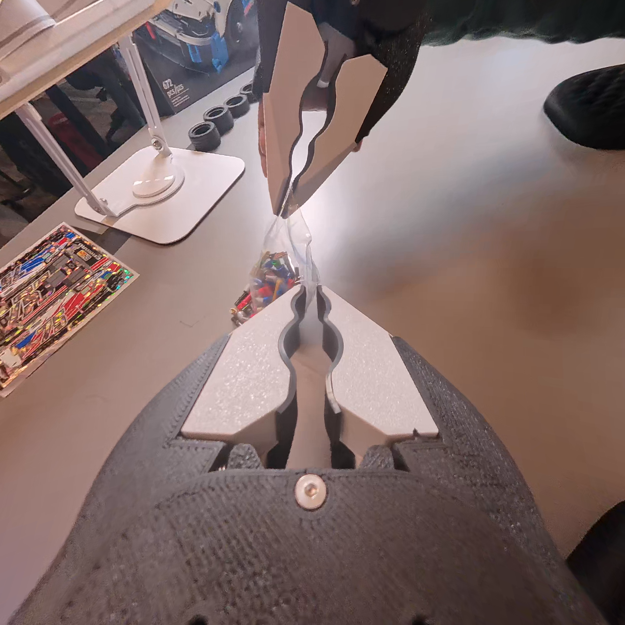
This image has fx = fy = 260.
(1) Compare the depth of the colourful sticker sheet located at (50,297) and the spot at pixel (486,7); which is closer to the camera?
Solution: the spot at pixel (486,7)
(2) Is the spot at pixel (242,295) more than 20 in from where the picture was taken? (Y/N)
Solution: N
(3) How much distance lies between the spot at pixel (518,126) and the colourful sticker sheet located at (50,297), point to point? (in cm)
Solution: Somewhere around 57.5 cm.
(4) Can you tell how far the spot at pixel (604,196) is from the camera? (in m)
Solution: 0.237 m, roughly.
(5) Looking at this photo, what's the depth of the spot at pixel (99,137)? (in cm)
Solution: Roughly 162.7 cm.
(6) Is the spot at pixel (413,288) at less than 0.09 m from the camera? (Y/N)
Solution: N
